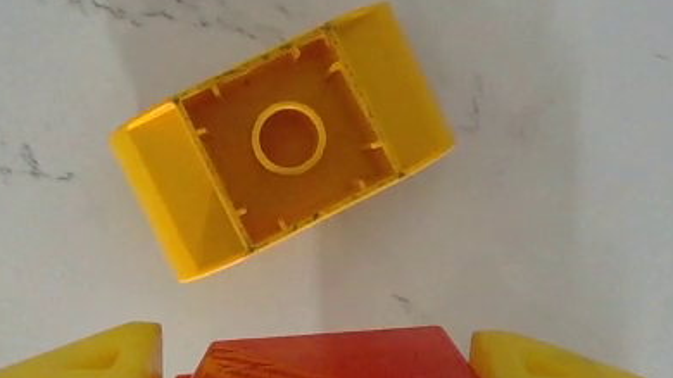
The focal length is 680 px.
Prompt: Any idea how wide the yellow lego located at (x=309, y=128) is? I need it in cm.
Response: 3.1 cm.

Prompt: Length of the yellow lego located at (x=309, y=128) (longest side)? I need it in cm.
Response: 5.8 cm.

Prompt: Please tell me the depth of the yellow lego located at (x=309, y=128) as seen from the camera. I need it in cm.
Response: 12.4 cm.

